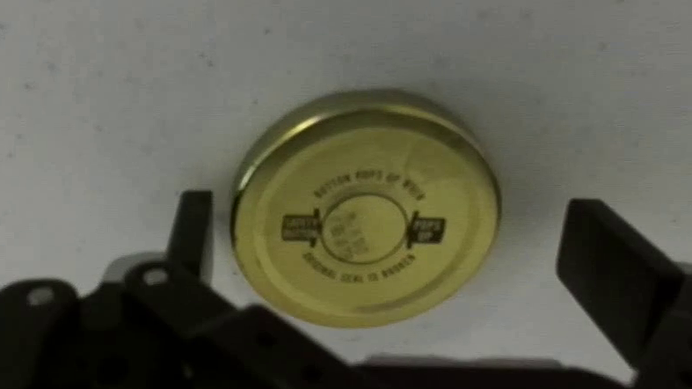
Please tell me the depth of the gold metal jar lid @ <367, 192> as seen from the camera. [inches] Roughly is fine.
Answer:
6 in
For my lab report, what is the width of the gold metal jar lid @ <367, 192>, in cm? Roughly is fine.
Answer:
6 cm
